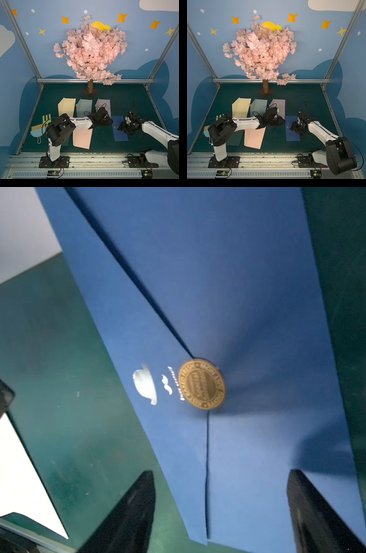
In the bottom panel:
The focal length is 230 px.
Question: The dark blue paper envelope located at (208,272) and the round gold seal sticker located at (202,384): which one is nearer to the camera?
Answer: The dark blue paper envelope sits closer.

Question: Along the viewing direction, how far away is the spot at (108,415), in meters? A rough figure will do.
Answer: Approximately 0.16 meters.

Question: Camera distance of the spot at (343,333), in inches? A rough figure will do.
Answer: Maybe 3 inches.

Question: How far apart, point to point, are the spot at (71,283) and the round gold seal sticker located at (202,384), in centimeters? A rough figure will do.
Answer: Around 9 centimeters, point to point.

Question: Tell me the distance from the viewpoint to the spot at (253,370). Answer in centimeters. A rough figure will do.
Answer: I'd say 9 centimeters.

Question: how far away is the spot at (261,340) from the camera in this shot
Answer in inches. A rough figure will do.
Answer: The spot at (261,340) sits about 3 inches away.

